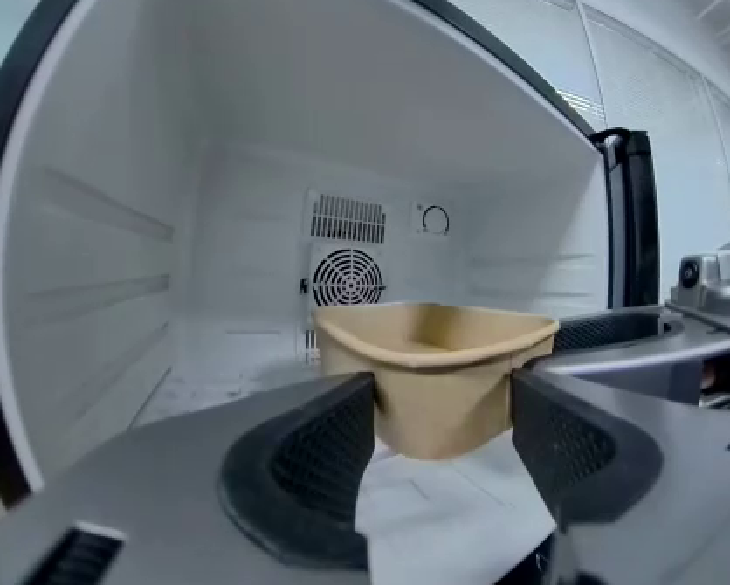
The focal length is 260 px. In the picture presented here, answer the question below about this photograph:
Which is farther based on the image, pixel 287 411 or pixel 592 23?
pixel 592 23

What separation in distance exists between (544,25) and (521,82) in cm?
117.8

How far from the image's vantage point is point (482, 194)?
1.012ft

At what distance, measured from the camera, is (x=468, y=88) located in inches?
5.11

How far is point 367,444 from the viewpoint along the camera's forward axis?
9.5 cm

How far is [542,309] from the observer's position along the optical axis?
0.252 meters

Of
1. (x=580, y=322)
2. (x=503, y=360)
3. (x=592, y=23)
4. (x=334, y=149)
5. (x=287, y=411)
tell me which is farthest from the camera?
(x=592, y=23)

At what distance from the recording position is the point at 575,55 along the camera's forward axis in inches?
21.92

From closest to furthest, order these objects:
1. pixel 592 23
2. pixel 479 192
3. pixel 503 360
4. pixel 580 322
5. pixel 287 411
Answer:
pixel 287 411, pixel 503 360, pixel 580 322, pixel 479 192, pixel 592 23

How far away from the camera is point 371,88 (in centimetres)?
14.3

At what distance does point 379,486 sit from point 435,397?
31.1cm

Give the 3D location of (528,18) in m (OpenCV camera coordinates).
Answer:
(0.580, -1.095, 0.565)

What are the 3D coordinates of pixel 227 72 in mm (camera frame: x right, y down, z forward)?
(-95, -129, 129)

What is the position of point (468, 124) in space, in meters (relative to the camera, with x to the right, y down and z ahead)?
(0.076, -0.132, 0.169)

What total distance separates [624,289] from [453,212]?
0.247 m

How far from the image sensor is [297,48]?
113mm

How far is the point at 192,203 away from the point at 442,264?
305 mm

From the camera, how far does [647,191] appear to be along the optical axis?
0.151 m

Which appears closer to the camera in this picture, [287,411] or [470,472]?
[287,411]

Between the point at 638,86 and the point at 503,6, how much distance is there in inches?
28.64

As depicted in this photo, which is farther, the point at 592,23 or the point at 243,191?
the point at 592,23

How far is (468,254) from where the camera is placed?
1.167 ft

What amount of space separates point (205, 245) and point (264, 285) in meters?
0.070
